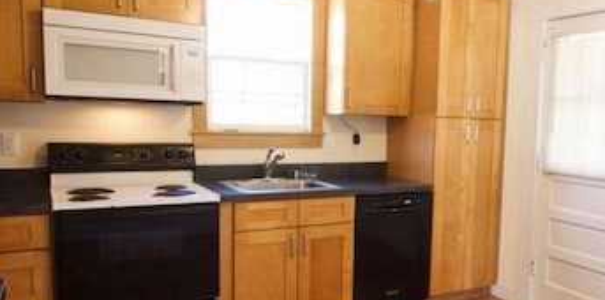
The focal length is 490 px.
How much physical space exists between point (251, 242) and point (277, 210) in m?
0.22

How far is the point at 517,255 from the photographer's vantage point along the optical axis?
3299mm

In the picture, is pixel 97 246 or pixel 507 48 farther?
pixel 507 48

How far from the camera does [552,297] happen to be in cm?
305

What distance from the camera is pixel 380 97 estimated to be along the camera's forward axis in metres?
3.35

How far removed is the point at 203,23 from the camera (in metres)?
2.89

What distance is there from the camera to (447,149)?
322 cm

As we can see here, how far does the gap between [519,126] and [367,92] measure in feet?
3.61

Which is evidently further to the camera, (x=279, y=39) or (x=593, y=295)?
(x=279, y=39)

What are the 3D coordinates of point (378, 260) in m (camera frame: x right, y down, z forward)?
(0.50, 0.71, 3.13)

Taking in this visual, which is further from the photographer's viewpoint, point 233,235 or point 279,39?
point 279,39

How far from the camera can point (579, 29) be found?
2.82m

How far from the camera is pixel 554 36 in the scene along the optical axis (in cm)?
300

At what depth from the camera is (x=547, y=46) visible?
120 inches

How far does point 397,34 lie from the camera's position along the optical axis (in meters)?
3.34

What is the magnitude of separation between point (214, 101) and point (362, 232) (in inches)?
49.3

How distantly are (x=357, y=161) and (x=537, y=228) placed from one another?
1.37 meters

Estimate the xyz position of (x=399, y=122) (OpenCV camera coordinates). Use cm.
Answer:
(73, -20, 358)

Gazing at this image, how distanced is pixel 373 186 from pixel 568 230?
131 centimetres

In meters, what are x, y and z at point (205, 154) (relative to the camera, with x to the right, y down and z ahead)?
(-0.58, 0.03, 3.27)

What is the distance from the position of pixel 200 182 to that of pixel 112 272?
841 millimetres
